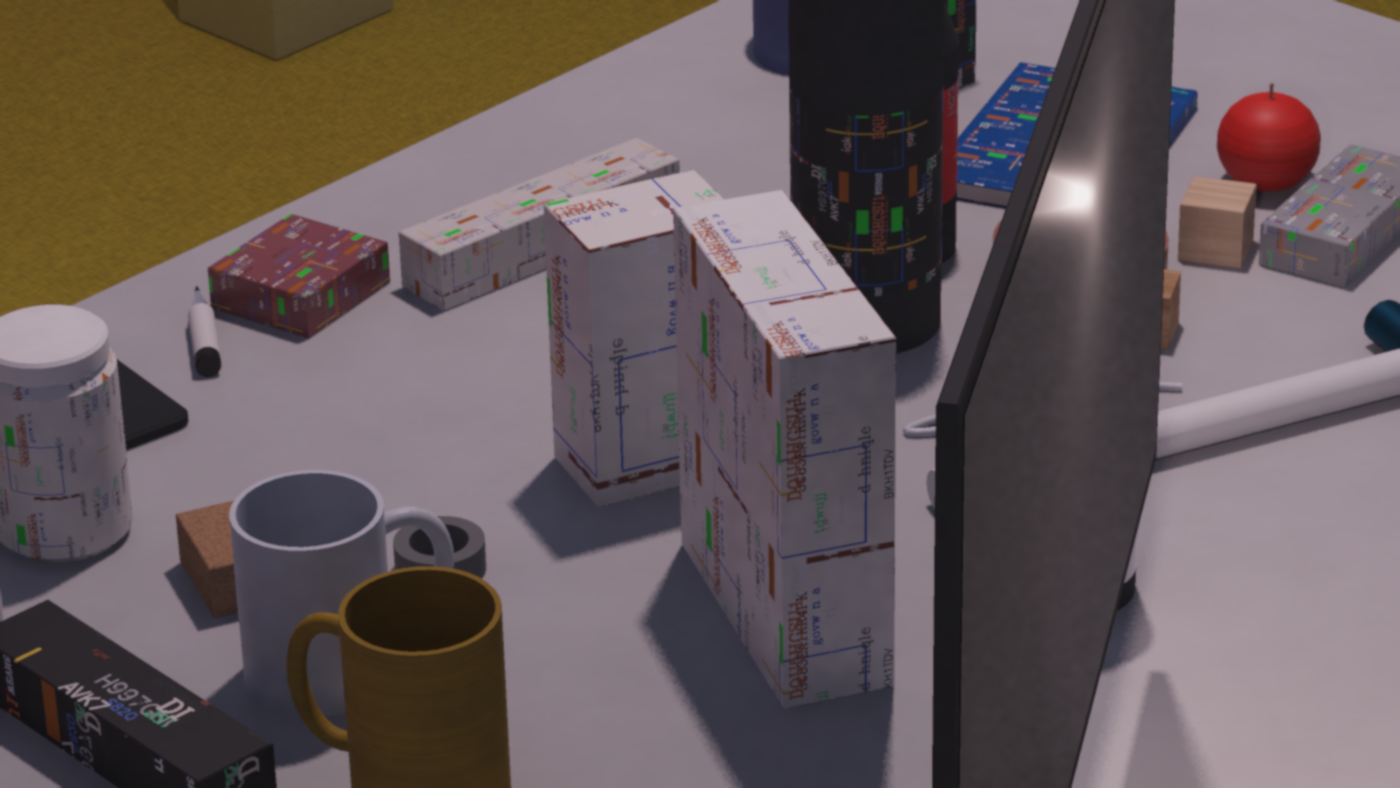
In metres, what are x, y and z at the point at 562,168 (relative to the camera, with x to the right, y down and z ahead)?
(-0.084, -0.138, 2.525)

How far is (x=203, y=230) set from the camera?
4.138 meters

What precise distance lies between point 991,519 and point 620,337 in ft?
2.432

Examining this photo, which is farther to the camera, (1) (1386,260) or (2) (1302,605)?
(1) (1386,260)

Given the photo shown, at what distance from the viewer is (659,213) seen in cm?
220.9

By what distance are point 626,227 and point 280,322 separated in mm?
317

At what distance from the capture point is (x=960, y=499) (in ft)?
4.613

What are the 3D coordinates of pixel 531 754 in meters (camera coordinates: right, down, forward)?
(-0.084, 0.179, 2.052)

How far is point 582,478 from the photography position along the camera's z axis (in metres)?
2.266

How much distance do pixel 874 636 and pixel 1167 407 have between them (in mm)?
333

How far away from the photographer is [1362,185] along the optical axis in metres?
2.505

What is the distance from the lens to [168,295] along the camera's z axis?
2.474 m

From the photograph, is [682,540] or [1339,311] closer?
[682,540]

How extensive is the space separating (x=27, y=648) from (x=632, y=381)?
0.363m

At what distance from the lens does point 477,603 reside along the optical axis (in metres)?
1.986

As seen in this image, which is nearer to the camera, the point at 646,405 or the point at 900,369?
the point at 646,405

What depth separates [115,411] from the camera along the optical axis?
2194 millimetres
